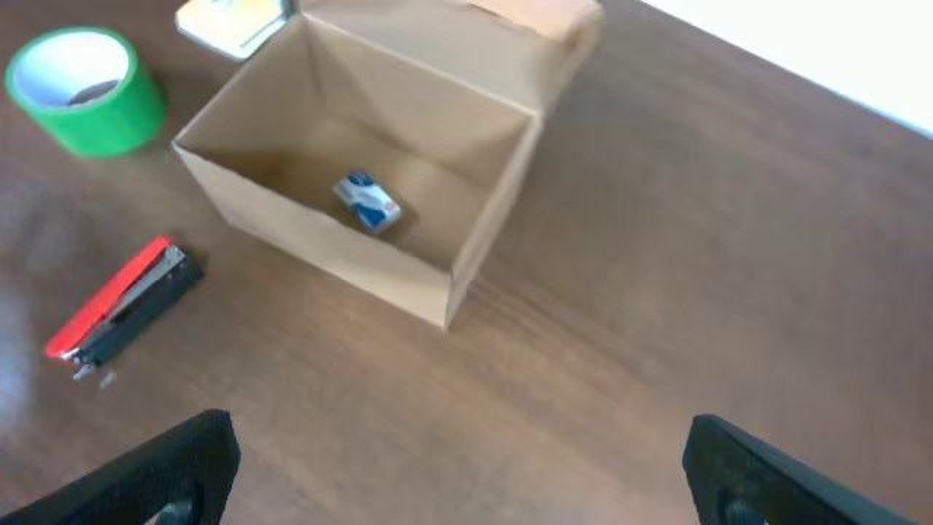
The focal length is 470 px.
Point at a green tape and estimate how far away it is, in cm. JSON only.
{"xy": [79, 80], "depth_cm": 40.4}
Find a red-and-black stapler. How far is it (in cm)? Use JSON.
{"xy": [161, 274], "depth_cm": 33.6}
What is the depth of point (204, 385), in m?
0.32
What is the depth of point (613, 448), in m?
0.33
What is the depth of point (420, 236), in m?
0.39
